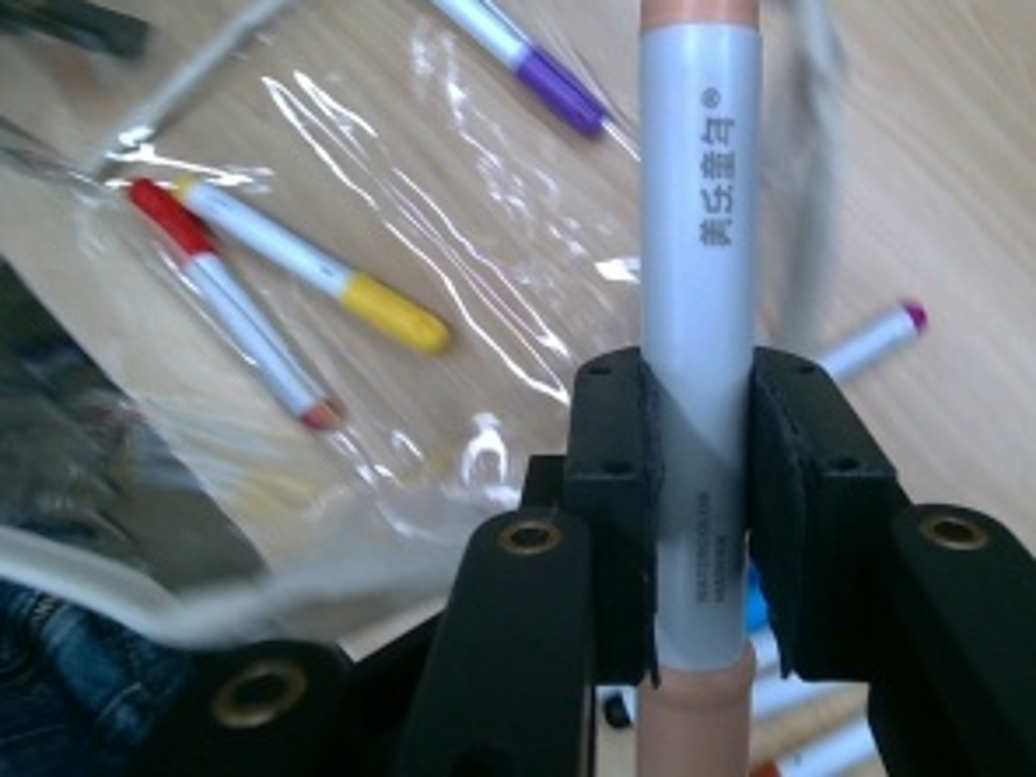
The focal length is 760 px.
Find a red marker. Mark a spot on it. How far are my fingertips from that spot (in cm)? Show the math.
Where the fingertips would meet: pixel (689, 401), depth ≈ 11.2 cm
Red marker: pixel (239, 316), depth ≈ 31.7 cm
Ahead = object depth − fingertip depth = 31.7 − 11.2 = 20.5 cm
Right of the fingertips ≈ -17.1 cm
Down from the fingertips ≈ -2.3 cm
Total distance = √(ahead² + right² + down²) = √(20.5² + (-17.1)² + (-2.3)²) = 26.8 cm
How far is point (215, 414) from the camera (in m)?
0.321
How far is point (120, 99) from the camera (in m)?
0.341
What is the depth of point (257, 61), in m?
0.346
